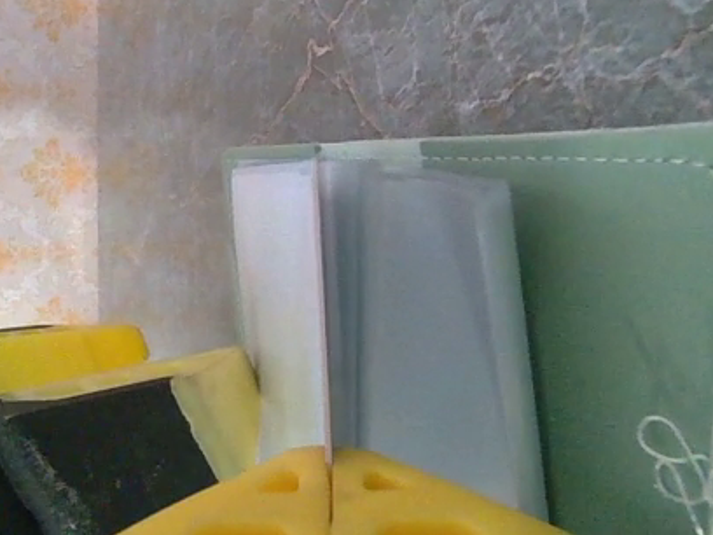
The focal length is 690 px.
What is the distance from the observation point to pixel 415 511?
75 mm

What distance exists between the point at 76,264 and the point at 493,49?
57.9cm

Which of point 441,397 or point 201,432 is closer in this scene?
point 441,397

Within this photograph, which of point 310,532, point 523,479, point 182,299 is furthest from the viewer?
point 182,299

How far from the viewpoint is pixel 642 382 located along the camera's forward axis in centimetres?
8.1

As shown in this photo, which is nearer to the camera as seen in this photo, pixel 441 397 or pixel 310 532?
pixel 310 532

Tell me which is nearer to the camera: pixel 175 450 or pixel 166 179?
pixel 175 450

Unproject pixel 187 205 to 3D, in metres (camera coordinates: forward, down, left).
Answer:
(0.285, -0.026, 0.071)

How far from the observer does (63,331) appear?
24.9 centimetres

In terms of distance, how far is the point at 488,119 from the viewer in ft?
0.351

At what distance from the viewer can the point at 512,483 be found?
0.321 feet

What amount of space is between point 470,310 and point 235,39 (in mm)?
153

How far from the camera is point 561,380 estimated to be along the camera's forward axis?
0.092 metres

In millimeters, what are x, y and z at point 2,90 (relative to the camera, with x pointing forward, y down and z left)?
(546, -147, 294)

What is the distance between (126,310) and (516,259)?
394mm

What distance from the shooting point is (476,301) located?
10.1 centimetres

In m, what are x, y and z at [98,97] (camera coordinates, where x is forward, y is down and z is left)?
(0.533, -0.137, 0.207)

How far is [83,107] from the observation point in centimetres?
57.7

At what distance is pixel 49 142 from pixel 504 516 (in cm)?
58.9

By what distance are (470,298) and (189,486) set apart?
8.3 centimetres

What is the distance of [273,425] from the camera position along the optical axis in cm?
16.8

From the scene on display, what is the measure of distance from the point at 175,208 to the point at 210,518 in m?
0.248

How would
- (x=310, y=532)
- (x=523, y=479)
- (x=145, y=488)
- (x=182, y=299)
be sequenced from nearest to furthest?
(x=310, y=532), (x=523, y=479), (x=145, y=488), (x=182, y=299)
